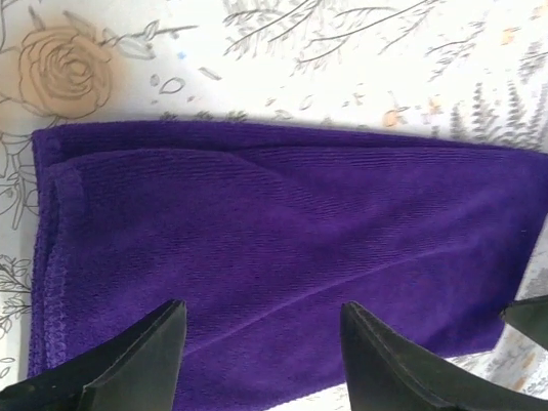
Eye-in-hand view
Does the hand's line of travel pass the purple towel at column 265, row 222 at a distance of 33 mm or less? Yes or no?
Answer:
yes
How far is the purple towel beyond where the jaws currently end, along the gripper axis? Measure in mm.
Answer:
About 54 mm along the axis.
